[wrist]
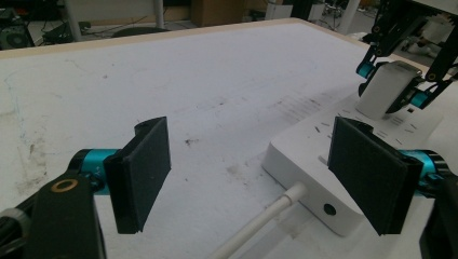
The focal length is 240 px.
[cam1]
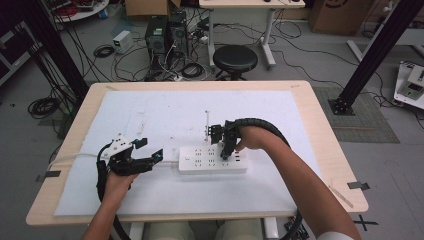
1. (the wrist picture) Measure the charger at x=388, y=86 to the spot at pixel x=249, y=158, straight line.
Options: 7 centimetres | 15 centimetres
15 centimetres
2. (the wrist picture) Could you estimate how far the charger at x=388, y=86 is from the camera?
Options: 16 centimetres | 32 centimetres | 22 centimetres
22 centimetres
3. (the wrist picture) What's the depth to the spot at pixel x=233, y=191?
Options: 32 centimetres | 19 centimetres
19 centimetres
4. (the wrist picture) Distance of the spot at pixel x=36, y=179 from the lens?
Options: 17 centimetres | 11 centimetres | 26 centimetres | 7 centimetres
17 centimetres
